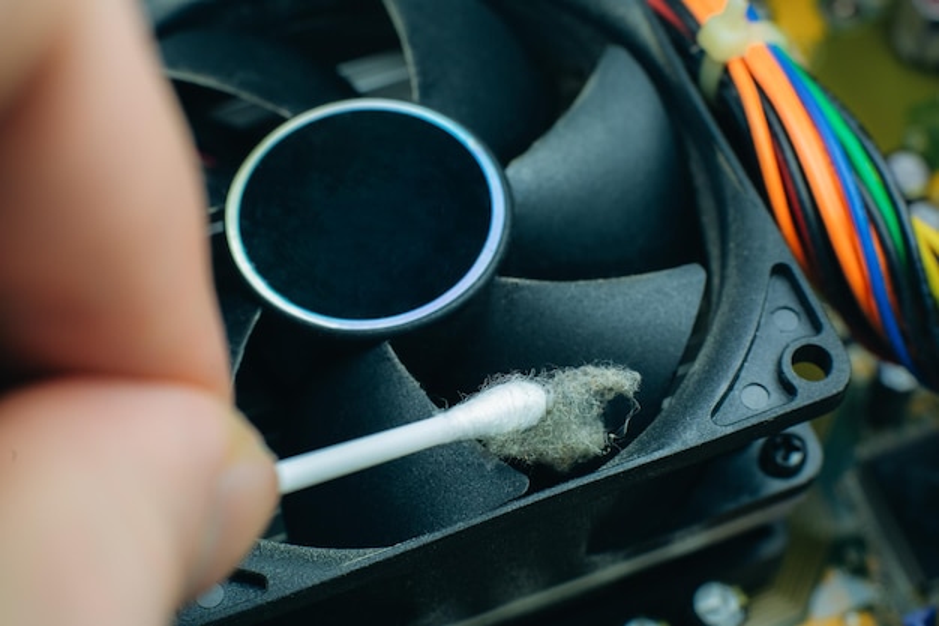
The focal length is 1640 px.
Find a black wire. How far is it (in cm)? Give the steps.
Location: (821, 240)
Endpoints: (761, 90), (878, 352)
Span in pixels = sqrt((878 - 761)^2 + (352 - 90)^2) = 287 px
Real span: about 3.2 cm
Distance = focal length * real span / span in pixels = 1640 * 3.2 / 287 = 18.3 cm
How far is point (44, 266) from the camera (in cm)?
11.9
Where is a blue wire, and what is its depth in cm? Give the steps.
Location: (852, 207)
Endpoints: (774, 45), (912, 370)
Span in pixels = sqrt((912 - 774)^2 + (370 - 45)^2) = 353 px
Real span: about 3.9 cm
Distance = focal length * real span / span in pixels = 1640 * 3.9 / 353 = 18.1 cm
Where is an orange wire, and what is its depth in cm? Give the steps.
Location: (816, 174)
Endpoints: (759, 45), (882, 328)
Span in pixels = sqrt((882 - 759)^2 + (328 - 45)^2) = 309 px
Real span: about 3.4 cm
Distance = focal length * real span / span in pixels = 1640 * 3.4 / 309 = 18.0 cm
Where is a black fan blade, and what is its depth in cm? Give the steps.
Location: (566, 331)
Endpoints: (401, 355), (695, 313)
Span in pixels = sqrt((695 - 401)^2 + (355 - 313)^2) = 297 px
Real span: about 3.3 cm
Distance = focal length * real span / span in pixels = 1640 * 3.3 / 297 = 18.2 cm
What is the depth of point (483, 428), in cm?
15.5
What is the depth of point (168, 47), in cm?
20.1
